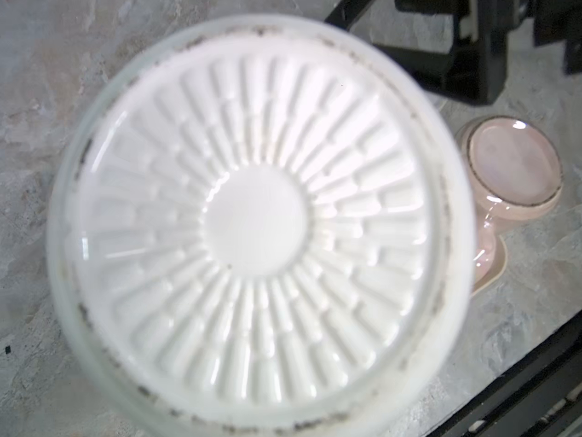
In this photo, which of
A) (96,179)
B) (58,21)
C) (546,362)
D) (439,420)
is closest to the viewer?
(96,179)

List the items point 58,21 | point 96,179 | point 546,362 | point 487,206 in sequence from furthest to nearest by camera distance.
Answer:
point 58,21 → point 546,362 → point 487,206 → point 96,179

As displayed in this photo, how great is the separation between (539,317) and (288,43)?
402 millimetres

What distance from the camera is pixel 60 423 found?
9.42 inches

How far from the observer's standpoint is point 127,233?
0.058 metres

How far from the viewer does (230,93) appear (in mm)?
67

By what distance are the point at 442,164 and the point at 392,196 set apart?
0.011 meters

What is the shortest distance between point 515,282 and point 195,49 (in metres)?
0.401

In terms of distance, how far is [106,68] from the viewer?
14.82 inches

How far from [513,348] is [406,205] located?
35.5 centimetres

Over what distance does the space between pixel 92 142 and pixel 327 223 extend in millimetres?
49

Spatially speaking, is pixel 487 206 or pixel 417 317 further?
pixel 487 206

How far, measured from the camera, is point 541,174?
25.4cm

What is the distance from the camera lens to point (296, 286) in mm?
62

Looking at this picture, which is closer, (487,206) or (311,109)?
(311,109)

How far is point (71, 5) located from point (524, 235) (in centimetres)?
61.6

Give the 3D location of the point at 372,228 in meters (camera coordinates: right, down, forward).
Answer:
(0.016, 0.002, 0.065)

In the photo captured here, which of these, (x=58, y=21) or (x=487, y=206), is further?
(x=58, y=21)

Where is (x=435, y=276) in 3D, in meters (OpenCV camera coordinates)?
(0.026, 0.010, 0.060)

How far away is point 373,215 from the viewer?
6.6 cm

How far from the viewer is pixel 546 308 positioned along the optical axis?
1.150 feet

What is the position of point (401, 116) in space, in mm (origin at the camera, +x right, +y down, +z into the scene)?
(22, -19, 67)

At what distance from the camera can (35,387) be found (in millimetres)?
246
